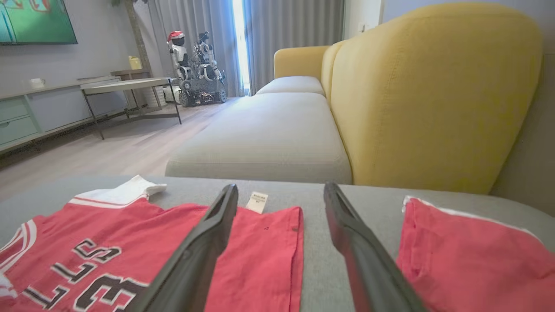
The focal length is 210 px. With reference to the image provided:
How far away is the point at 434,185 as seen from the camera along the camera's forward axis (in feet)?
1.607

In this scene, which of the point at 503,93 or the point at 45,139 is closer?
the point at 503,93

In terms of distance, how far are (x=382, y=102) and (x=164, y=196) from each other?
46.8 cm

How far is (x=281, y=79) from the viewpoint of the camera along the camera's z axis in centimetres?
235.2

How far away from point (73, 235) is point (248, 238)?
0.253 m

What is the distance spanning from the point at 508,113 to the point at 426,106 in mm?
158

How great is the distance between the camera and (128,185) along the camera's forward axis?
43.6 cm

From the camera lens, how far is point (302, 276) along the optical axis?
0.222 metres

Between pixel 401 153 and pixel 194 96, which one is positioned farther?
pixel 194 96

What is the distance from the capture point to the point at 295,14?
10.092 ft

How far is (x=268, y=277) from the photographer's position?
218mm

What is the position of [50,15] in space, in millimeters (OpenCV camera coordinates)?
(-2208, -1533, 1896)

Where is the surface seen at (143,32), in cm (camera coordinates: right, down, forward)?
(-194.7, -204.5, 301.1)

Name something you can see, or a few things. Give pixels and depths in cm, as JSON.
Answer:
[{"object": "red cloth", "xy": [468, 255], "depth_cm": 19.2}]

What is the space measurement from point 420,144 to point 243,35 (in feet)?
11.847

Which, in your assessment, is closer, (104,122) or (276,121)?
(276,121)

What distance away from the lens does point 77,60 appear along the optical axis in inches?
87.92

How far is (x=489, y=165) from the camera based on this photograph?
45.1 cm
